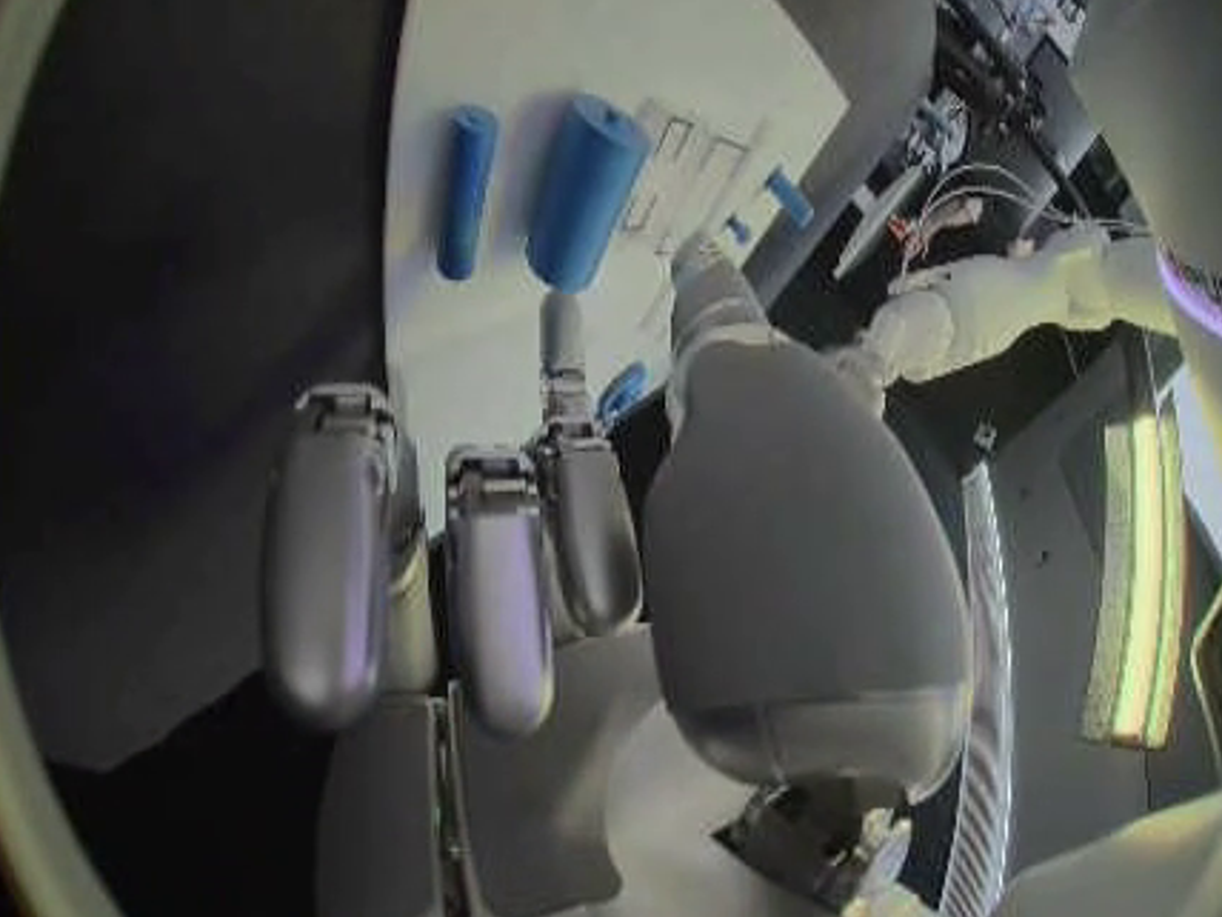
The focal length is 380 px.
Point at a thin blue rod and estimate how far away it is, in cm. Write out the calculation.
Pixel: (466, 189)
Endpoints: (458, 281), (475, 108)
Size in pixels = √((475 − 458)² + (281 − 108)²) = 174 px
True size ≈ 5.0 cm
Distance from the camera = focal length × true size ÷ size in pixels = 380 × 5.0 ÷ 174 = 10.9 cm
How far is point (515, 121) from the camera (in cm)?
11.8
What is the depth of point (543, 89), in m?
0.116
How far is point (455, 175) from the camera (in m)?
0.102
